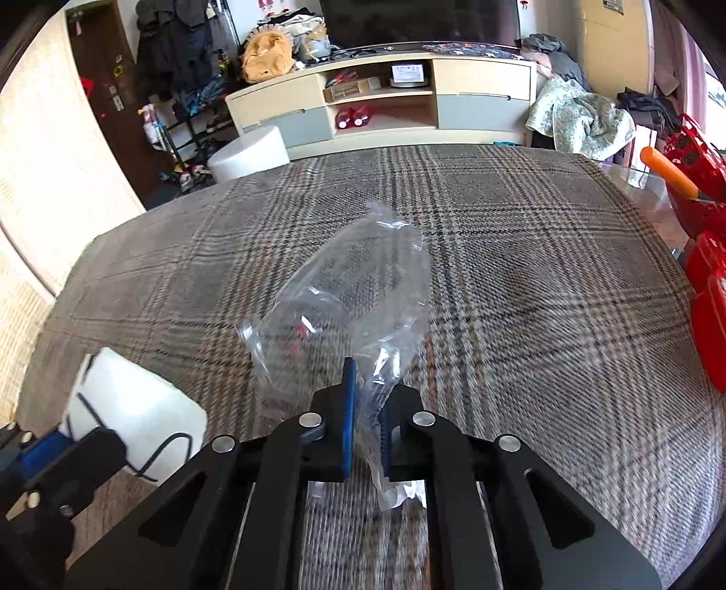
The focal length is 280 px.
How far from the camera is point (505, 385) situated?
12.2 cm

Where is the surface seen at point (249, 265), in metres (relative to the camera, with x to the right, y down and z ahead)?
(-0.090, -0.027, 0.212)

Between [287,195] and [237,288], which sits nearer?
[237,288]

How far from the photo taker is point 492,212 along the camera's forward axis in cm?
20.1

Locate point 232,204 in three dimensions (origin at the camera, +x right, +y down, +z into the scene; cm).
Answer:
(-15.0, -10.9, 28.7)

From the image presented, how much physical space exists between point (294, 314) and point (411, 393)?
0.312 ft

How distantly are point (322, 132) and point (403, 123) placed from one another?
391 millimetres

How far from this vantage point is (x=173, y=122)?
1.351 m

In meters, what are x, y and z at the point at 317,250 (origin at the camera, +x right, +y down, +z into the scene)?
(-0.032, -0.035, 0.201)

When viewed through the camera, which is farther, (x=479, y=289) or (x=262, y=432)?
(x=479, y=289)

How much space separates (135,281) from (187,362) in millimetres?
173

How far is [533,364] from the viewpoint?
12.4 centimetres

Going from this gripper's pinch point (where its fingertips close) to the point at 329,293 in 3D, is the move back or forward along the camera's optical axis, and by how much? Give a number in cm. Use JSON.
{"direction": "forward", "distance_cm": 4.0}

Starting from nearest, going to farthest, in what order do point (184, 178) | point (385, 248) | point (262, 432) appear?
point (262, 432) → point (385, 248) → point (184, 178)

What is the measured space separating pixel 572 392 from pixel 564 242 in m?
0.118

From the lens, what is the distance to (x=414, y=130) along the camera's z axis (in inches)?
43.70

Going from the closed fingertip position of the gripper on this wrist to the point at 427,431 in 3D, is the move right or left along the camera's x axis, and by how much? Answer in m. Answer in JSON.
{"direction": "right", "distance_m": 0.017}

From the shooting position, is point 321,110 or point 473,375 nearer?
point 473,375

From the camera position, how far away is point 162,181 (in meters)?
1.687

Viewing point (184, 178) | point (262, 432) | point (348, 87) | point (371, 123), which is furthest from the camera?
point (184, 178)

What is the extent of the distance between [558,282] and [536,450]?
0.107 metres

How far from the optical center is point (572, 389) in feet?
0.361

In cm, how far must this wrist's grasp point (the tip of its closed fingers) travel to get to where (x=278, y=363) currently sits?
5.3

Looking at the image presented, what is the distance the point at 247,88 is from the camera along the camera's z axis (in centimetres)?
95.5

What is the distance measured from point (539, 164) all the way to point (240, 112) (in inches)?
53.69

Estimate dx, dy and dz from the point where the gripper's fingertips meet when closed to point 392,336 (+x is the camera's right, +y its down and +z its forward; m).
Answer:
(0.014, -0.019, 0.005)

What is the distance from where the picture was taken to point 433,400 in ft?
0.412
